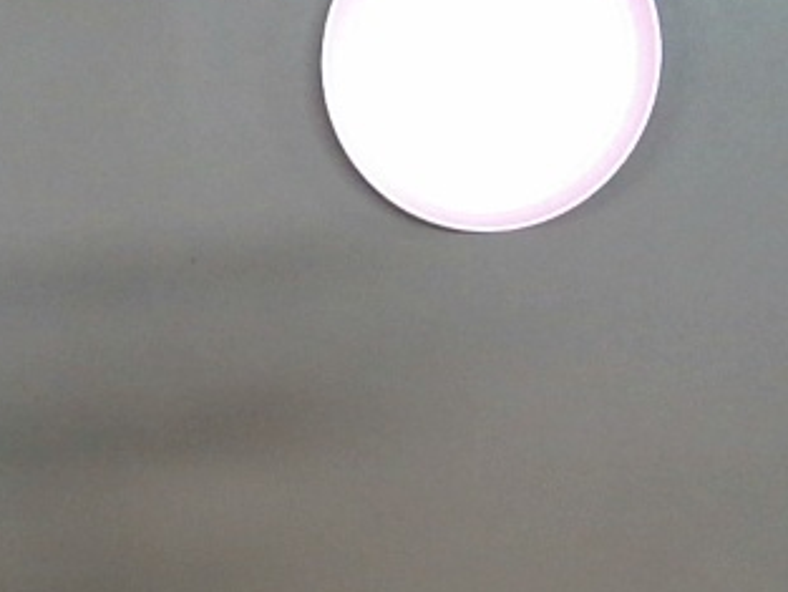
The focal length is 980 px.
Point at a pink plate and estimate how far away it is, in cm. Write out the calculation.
Position in the image: (492, 49)
Edges: (323, 57), (660, 57)
Size in pixels = 660 - 323 = 337 px
True size ≈ 19.7 cm
Depth = focal length · true size / size in pixels = 980 · 19.7 / 337 = 57.3 cm
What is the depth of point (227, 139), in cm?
60.6
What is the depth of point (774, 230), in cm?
60.3
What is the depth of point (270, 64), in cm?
59.5
